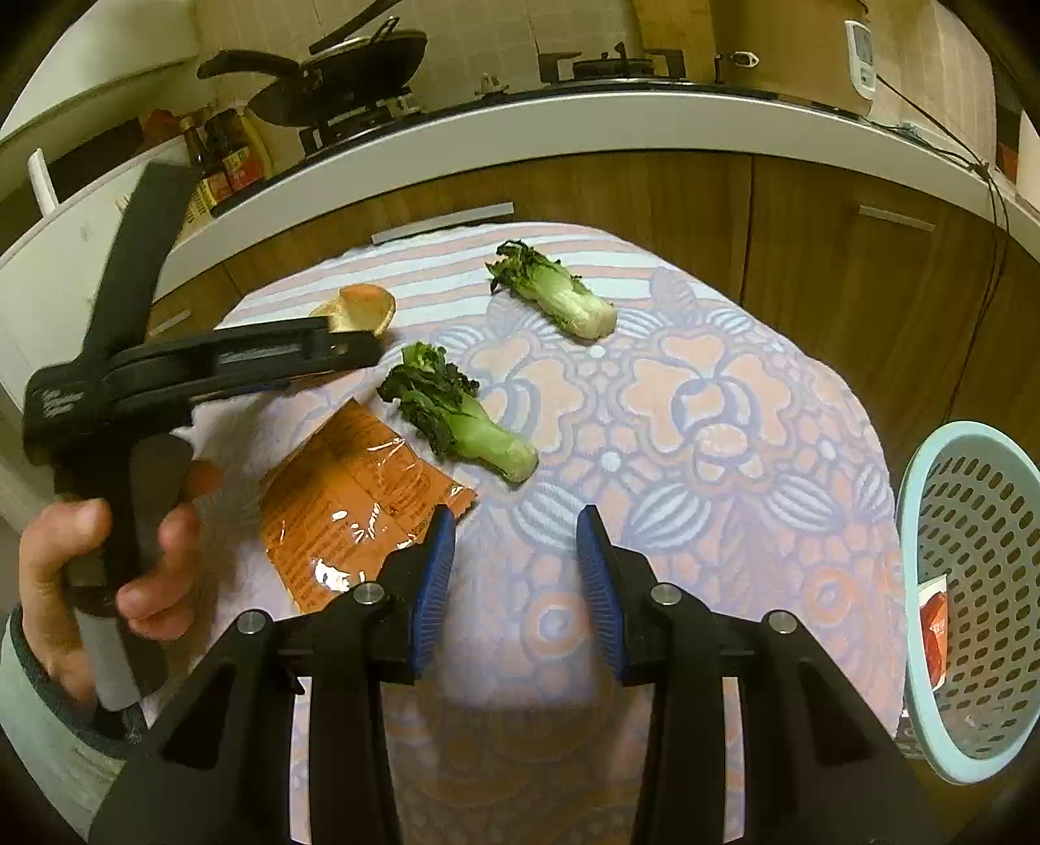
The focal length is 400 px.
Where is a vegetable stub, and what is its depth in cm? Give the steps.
Location: (455, 416)
Opposite edges: (431, 448), (479, 400)
Span in pixels = sqrt((479 - 431)**2 + (448 - 400)**2) = 68 px
Real span ~ 2.8 cm
Distance from the camera = focal length * real span / span in pixels = 400 * 2.8 / 68 = 16.5 cm
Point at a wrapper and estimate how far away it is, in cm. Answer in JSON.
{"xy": [351, 499], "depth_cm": 15.0}
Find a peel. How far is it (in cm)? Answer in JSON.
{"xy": [365, 306], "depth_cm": 22.0}
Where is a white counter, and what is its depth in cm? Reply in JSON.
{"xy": [585, 124], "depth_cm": 25.1}
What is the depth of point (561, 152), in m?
0.273
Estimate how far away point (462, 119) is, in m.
0.252
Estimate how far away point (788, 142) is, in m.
0.223
